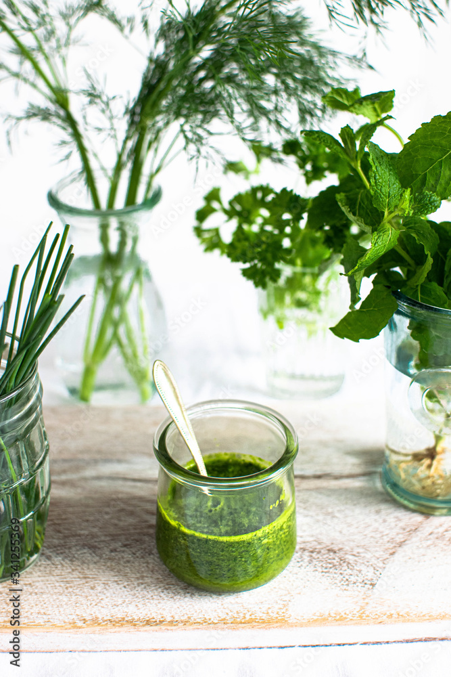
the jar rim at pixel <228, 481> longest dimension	2.8 inches.
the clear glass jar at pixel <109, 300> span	6.1 inches.
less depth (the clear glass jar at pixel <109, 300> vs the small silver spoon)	The small silver spoon.
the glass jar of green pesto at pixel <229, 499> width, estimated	2.7 inches.
